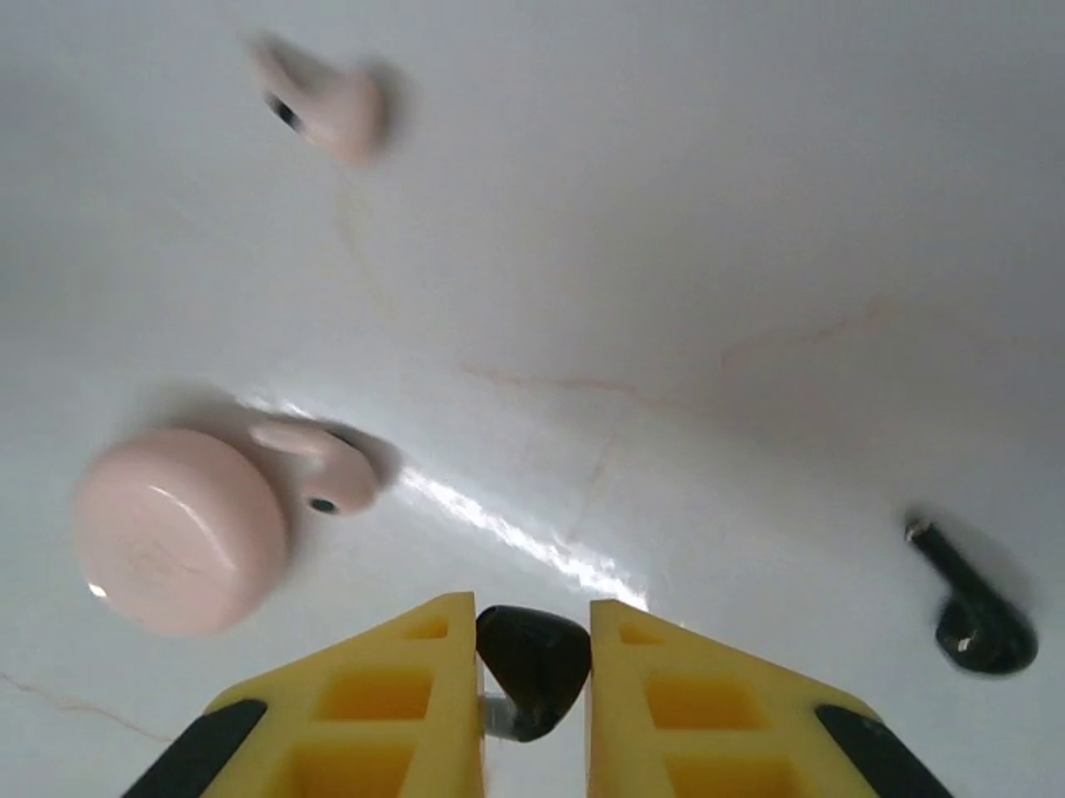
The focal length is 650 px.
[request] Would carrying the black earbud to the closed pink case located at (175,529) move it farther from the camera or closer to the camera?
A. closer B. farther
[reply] B
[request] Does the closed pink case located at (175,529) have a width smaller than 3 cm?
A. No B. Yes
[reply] A
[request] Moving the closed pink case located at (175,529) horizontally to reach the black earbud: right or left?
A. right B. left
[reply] A
